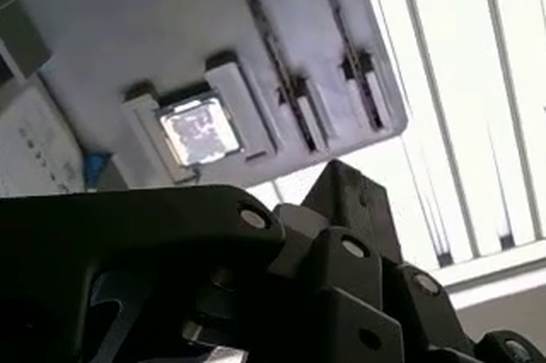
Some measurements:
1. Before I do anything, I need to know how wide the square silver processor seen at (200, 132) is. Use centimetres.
Maybe 3.5 centimetres.
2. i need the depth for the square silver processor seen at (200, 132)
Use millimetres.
It's roughly 353 millimetres from the lens.
